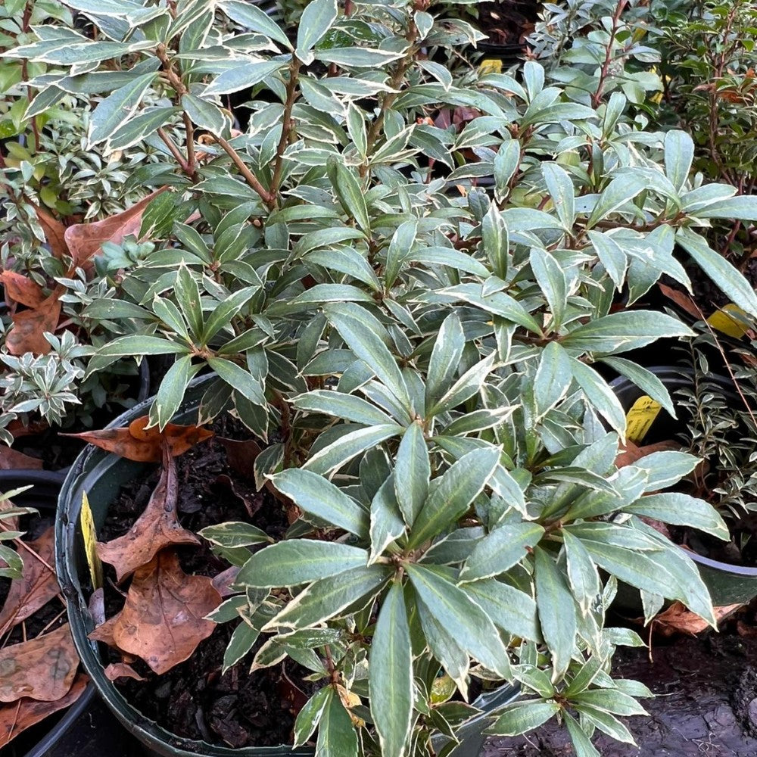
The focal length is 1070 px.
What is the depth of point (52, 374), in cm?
62.8
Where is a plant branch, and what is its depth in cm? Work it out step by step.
Pixel: (285, 126)
Edge pixels: (275, 200), (296, 57)
Span in pixels = √((296 - 275)² + (200 - 57)²) = 145 px
Physical span ≈ 6.9 cm
Depth = focal length × physical span / span in pixels = 1070 × 6.9 / 145 = 50.9 cm
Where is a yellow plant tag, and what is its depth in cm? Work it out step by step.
Pixel: (90, 542)
Edge pixels: (82, 492), (98, 588)
Span in pixels = √((98 - 82)² + (588 - 492)²) = 97 px
Physical span ≈ 5.1 cm
Depth = focal length × physical span / span in pixels = 1070 × 5.1 / 97 = 56.3 cm
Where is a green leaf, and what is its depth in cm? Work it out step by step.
Pixel: (555, 612)
Edge pixels: (540, 546), (564, 672)
Span in pixels = √((564 - 540)² + (672 - 546)²) = 128 px
Physical span ≈ 5.0 cm
Depth = focal length × physical span / span in pixels = 1070 × 5.0 / 128 = 41.8 cm
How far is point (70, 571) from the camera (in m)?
0.571
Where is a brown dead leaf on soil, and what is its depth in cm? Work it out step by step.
Pixel: (145, 440)
Edge pixels: (60, 435), (212, 435)
Span in pixels = 212 - 60 = 152 px
Physical span ≈ 8.7 cm
Depth = focal length × physical span / span in pixels = 1070 × 8.7 / 152 = 61.2 cm
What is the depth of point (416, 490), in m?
0.413
